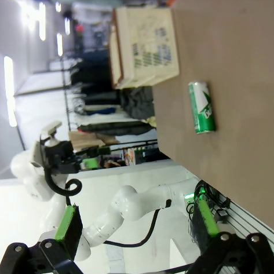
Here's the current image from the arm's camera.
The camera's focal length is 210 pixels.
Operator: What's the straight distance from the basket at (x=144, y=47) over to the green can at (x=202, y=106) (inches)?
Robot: 11.8
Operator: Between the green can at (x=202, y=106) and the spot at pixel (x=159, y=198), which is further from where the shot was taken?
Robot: spot at pixel (x=159, y=198)
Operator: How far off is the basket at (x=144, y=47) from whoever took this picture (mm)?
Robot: 650
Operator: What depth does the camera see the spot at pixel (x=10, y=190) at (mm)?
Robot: 1464
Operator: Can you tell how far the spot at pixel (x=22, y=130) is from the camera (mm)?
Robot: 2081
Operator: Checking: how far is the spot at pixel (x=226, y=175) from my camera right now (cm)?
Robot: 47.5
